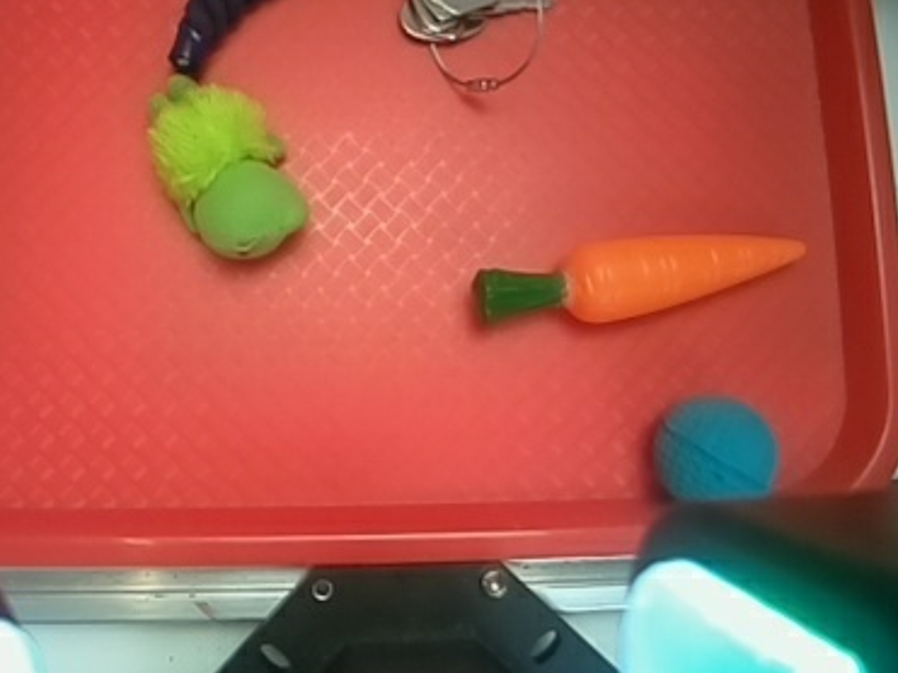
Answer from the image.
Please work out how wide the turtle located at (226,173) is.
Around 4.1 cm
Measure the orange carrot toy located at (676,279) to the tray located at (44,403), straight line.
Around 23.3 cm
